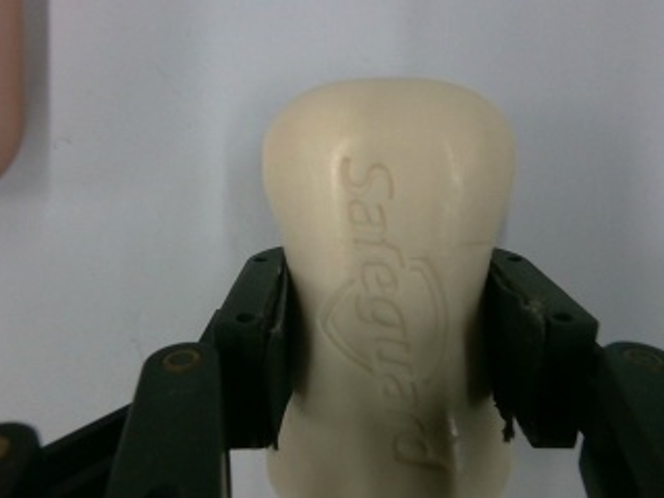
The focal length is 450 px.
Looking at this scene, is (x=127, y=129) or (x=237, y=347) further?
(x=127, y=129)

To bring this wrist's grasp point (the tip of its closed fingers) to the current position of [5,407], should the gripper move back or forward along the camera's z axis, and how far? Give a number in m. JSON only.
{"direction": "forward", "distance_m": 0.018}

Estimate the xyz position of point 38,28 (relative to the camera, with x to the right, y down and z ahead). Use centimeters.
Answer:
(-7.8, -5.9, 12.2)

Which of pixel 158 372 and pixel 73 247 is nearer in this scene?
pixel 158 372

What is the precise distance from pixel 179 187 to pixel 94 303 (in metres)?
0.041

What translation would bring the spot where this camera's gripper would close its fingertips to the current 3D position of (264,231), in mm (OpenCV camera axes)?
(-32, -12, 11)

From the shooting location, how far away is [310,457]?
8.2 cm

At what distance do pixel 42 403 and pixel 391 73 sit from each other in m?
0.135

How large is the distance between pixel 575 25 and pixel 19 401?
0.611 ft

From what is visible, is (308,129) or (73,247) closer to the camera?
(308,129)

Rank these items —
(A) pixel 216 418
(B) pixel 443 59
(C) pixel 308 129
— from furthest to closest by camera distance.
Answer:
(B) pixel 443 59 → (C) pixel 308 129 → (A) pixel 216 418

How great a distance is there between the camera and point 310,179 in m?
0.077

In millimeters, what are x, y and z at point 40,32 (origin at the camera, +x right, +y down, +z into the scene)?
(-78, -58, 122)

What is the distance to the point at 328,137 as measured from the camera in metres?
0.075

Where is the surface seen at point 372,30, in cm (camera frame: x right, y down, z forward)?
(1.1, -5.8, 11.9)

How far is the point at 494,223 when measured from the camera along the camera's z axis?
0.081 metres

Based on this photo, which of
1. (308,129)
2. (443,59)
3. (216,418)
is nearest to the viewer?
(216,418)

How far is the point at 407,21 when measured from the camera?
11.9 cm

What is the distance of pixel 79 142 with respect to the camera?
12.4cm

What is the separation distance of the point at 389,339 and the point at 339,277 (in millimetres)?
14

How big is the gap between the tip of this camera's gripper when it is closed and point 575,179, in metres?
0.060

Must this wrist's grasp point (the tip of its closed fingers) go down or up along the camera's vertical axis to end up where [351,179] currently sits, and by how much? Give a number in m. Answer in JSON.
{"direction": "up", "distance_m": 0.019}

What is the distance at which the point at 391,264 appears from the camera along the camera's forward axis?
76mm

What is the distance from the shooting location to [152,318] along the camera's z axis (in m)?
0.127

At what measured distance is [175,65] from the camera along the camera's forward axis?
0.398 feet

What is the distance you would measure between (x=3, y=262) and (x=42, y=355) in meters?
0.028

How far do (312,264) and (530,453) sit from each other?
81mm
